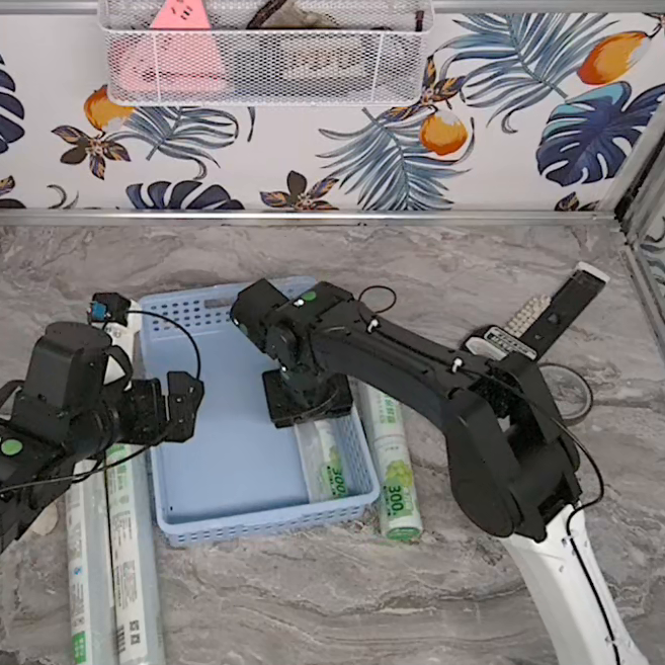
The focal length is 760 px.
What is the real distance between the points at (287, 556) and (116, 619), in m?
0.21
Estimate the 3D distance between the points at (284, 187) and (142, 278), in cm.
28.7
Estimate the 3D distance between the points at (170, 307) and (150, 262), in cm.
16.6
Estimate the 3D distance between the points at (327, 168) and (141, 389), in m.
0.63
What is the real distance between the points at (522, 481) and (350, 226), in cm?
69.8
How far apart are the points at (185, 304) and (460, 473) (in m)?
0.52
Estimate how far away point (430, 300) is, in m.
1.14
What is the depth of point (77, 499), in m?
0.89
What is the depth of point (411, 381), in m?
0.64
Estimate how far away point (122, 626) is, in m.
0.80
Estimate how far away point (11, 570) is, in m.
0.88
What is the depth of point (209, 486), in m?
0.93
